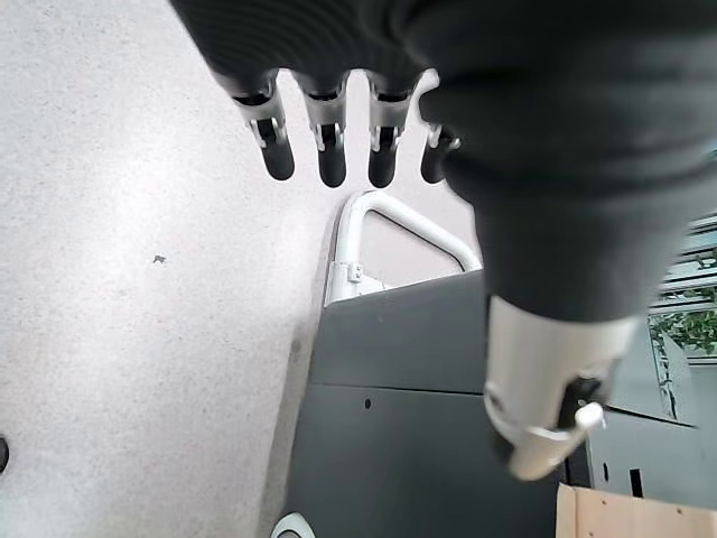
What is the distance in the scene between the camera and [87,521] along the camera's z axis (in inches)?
15.45

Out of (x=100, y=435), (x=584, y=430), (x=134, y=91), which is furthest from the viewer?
(x=134, y=91)

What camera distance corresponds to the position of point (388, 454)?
366 mm

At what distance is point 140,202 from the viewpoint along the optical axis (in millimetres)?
508

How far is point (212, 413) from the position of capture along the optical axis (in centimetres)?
49.7

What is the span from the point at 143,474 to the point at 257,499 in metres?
0.157

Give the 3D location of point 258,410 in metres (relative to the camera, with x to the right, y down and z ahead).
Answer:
(-0.164, 0.187, 0.539)

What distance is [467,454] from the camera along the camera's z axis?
0.300 m

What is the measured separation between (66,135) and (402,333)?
1.704 feet

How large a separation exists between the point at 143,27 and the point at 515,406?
77.5 cm

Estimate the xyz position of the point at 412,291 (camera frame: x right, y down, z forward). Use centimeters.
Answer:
(5.9, 0.4, 43.5)

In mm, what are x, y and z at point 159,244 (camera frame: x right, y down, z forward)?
(-298, -64, 511)

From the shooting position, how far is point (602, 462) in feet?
0.866

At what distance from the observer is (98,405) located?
42.4cm

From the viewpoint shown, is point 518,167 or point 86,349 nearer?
point 518,167

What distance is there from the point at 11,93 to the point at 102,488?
0.506 m

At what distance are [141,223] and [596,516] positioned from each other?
0.583m

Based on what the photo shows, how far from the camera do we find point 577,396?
71 mm

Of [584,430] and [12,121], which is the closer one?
[584,430]

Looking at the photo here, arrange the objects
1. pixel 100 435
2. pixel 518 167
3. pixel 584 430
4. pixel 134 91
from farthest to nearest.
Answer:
pixel 134 91 > pixel 100 435 > pixel 584 430 > pixel 518 167

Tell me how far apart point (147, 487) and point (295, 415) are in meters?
0.212

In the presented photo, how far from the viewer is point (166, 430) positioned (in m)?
0.460
